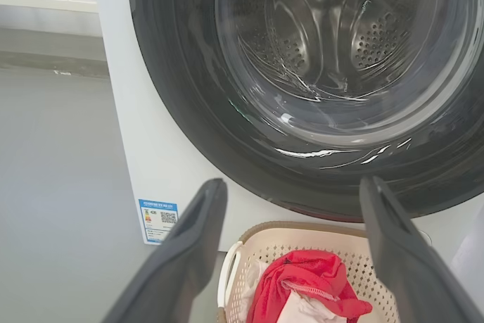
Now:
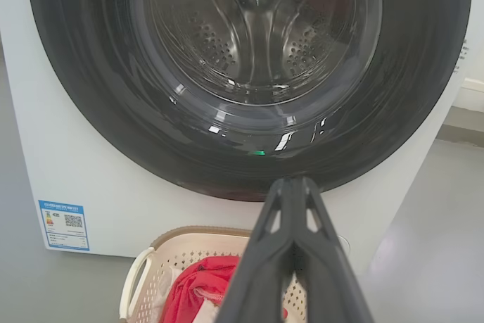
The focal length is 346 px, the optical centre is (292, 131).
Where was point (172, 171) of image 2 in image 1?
[256, 170]
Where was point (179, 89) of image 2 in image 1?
[258, 92]
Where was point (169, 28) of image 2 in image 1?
[247, 36]
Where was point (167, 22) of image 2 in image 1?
[244, 30]
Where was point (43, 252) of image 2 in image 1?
[141, 246]
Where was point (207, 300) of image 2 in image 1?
[294, 291]
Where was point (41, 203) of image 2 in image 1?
[140, 201]
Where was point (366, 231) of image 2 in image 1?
[448, 226]
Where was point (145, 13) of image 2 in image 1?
[226, 24]
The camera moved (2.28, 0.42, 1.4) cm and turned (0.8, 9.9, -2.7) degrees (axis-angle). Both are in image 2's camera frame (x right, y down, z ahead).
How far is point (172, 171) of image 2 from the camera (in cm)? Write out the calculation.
Same point in image 1: (256, 170)
Lens distortion: small
Corrected for the turn = (256, 170) rotated by (-0.8, -9.9, 2.7) degrees = (192, 173)
Parallax in x = 192 − 172 = 20 px
Pixels from centre = 192 − 292 = -100 px
Depth = (focal length × move right − pixels from centre × move ahead) ÷ parallax = (346 × 2.28 − (-100) × 1.4) ÷ 20 = (788.88 − (-140)) ÷ 20 = 928.88 ÷ 20 = 46.4 cm
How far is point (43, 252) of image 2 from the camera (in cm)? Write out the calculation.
Same point in image 1: (141, 246)
Lens distortion: too large to triangulate
Depth ≈ 58.5 cm
